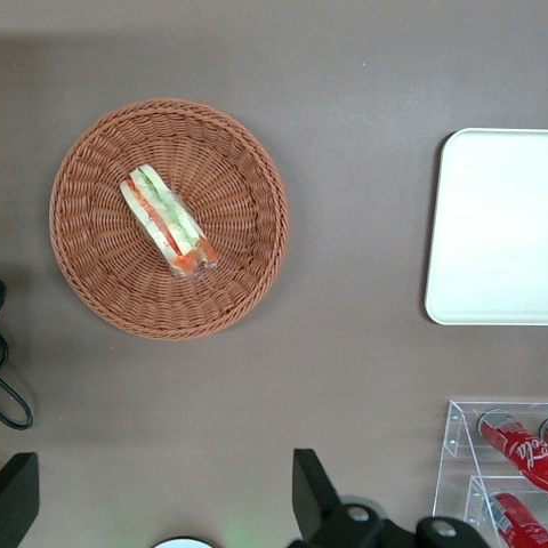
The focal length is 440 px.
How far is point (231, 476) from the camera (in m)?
0.678
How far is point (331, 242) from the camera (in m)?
0.603
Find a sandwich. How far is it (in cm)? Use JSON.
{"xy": [168, 219], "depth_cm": 49.5}
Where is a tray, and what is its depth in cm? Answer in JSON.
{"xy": [510, 228], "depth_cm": 60.0}
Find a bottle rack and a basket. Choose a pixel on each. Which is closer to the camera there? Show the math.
Bottle rack: pixel (464, 462), depth ≈ 67.7 cm
Basket: pixel (96, 275), depth ≈ 58.2 cm
Depths: 58.2 < 67.7
Closer: basket
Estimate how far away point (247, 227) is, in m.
0.584
